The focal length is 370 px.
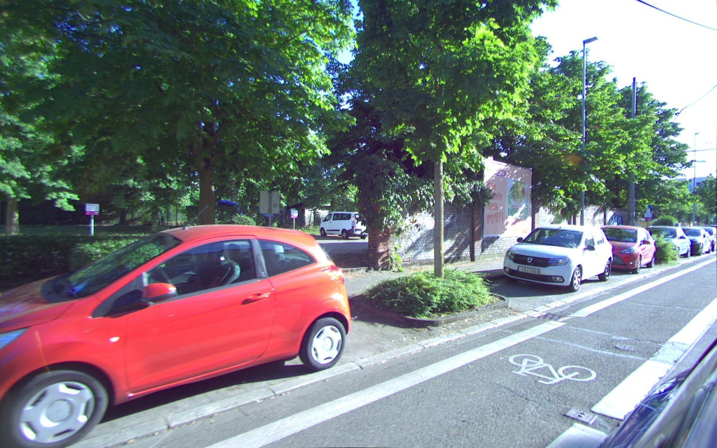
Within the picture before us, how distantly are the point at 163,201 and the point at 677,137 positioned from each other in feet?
110

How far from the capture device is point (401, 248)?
1039cm

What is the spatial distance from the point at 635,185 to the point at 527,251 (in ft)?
64.3

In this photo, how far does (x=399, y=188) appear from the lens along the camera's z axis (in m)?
9.97

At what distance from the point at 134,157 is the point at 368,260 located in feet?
19.4

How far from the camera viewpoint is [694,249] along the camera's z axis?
18398 mm

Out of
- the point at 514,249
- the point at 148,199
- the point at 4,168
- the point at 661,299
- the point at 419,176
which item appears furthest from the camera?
the point at 148,199

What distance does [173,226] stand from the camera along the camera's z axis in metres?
3.91

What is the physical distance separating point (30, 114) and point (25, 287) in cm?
348

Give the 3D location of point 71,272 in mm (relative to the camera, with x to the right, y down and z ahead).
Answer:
(-2490, 452, 3276)

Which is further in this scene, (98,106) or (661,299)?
(661,299)

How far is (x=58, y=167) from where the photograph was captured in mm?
6510

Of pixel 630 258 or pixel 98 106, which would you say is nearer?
pixel 98 106

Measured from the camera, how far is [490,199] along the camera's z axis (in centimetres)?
1252

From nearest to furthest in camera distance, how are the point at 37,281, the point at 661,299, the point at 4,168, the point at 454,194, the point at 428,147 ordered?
the point at 37,281 → the point at 428,147 → the point at 661,299 → the point at 454,194 → the point at 4,168

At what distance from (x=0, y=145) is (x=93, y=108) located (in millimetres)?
16645

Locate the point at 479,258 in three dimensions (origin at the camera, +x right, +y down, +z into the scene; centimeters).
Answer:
(433, 130, 1277)

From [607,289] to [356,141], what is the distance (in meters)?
9.12

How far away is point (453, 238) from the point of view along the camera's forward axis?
39.2 ft

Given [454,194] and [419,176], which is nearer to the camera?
[419,176]

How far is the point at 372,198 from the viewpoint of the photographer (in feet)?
31.3

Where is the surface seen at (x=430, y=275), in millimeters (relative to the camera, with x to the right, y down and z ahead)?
(1449, 1006, 6969)

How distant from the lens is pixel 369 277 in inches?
342
